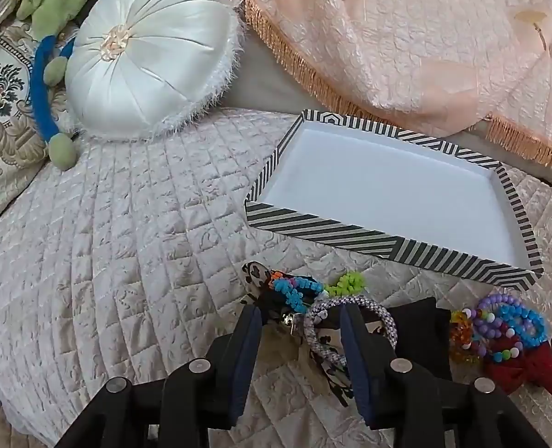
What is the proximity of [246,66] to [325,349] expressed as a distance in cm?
52.4

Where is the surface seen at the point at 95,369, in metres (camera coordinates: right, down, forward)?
(-0.161, 0.121, 0.186)

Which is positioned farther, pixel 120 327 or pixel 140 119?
pixel 140 119

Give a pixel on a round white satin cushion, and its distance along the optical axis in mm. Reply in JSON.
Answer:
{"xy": [149, 54], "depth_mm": 364}

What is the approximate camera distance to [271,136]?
0.436 meters

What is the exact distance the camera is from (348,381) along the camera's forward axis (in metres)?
0.152

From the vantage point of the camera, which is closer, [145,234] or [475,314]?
[475,314]

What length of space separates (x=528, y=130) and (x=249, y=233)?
0.503 m

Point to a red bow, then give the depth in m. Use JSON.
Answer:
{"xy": [527, 372], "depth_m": 0.142}

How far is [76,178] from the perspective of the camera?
38.4 cm

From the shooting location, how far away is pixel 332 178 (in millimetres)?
344

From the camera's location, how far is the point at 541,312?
20.0 centimetres

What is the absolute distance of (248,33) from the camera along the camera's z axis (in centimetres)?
44.1

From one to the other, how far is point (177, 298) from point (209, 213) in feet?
0.364

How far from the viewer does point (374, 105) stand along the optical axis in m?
0.402

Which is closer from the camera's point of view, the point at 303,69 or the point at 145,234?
the point at 145,234

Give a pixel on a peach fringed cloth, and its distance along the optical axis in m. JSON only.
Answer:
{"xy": [462, 32], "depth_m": 0.315}

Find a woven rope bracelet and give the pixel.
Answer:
(377,309)

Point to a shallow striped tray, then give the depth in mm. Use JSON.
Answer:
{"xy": [394, 247], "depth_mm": 244}

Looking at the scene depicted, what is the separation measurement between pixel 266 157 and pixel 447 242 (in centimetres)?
26.2

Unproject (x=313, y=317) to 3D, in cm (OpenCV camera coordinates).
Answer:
(2.4, 6.3, 18.0)

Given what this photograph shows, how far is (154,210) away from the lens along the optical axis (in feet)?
1.040
